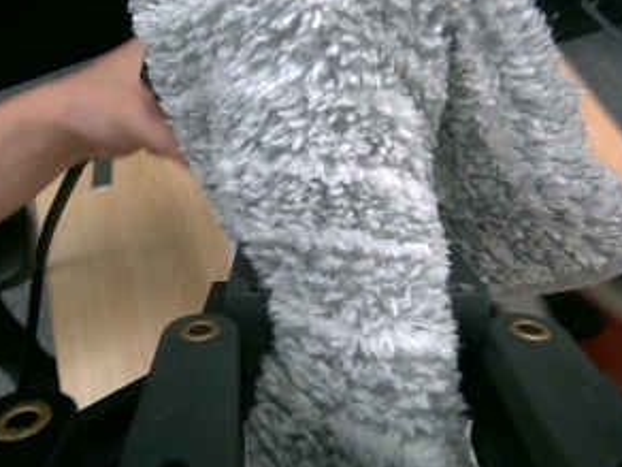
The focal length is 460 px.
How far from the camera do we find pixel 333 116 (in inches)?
2.94

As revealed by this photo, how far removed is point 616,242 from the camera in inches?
3.93

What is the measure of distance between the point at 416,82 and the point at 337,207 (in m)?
0.027

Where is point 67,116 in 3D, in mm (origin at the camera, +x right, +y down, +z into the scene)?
(-147, -71, 273)

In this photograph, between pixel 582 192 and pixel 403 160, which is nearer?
pixel 403 160

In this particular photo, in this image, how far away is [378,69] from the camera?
76 millimetres

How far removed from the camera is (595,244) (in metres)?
0.100

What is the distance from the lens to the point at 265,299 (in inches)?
3.12

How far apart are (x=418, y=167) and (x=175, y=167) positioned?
1.451ft

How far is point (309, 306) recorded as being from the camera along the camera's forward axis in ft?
0.249

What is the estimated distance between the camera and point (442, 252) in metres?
0.078

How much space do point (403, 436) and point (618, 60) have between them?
5.378ft

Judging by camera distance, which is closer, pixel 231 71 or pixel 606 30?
pixel 231 71

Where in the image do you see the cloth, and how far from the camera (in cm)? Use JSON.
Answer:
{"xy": [361, 190], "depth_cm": 7.5}

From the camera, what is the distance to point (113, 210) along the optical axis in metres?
0.469

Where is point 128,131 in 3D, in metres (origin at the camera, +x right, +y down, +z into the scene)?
(-0.101, -0.057, 0.253)

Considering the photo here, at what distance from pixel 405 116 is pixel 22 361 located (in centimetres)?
57.2

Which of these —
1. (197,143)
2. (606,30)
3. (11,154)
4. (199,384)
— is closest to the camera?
(199,384)
